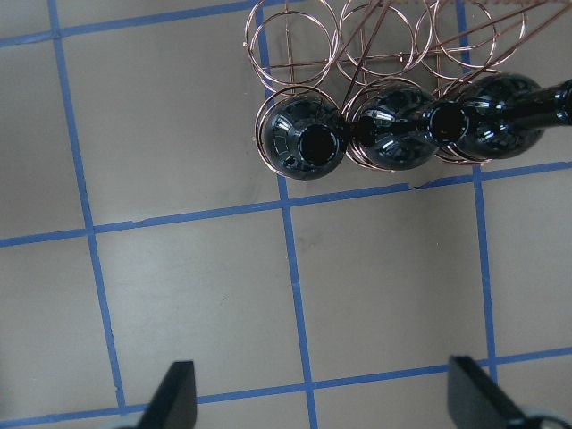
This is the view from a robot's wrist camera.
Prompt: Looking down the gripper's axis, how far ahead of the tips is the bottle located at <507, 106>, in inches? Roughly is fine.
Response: 7 in more.

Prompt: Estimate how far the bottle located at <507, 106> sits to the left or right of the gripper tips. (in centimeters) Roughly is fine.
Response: Best guess: 16 cm to the right.

